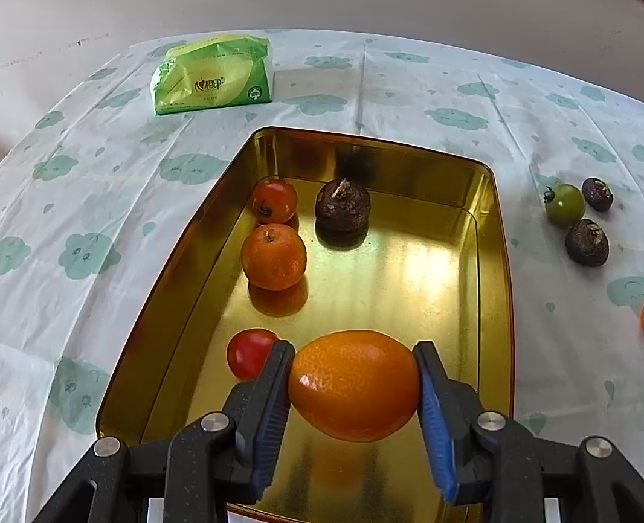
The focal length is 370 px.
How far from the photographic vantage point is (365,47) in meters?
0.500

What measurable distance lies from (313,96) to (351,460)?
1.196ft

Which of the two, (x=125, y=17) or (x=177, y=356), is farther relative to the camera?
(x=125, y=17)

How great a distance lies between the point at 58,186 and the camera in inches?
12.04

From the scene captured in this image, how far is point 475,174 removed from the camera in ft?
0.803

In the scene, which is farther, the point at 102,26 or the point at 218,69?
the point at 102,26

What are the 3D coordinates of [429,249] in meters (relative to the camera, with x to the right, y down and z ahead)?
(0.075, -0.008, 0.254)

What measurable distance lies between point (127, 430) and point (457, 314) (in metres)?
0.202

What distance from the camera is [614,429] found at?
0.163 m

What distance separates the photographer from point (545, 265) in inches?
9.64

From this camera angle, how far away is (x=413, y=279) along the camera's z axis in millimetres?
239

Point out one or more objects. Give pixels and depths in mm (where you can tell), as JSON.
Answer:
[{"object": "shiny gold rectangular metal tin", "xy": [495, 270], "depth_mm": 204}, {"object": "rough dark brown water chestnut", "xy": [342, 208]}, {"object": "large glossy orange", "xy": [354, 385], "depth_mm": 93}, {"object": "dimpled tangerine", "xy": [274, 258], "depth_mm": 213}, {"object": "smooth red tomato", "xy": [248, 352], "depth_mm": 179}]

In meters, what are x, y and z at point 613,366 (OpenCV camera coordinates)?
(0.198, 0.074, 0.190)

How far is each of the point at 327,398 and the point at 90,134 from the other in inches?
16.90

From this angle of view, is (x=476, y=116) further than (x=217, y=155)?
Yes

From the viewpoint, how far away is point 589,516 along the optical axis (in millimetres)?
42

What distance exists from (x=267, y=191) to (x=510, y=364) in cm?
18.4

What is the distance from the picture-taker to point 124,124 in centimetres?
37.0
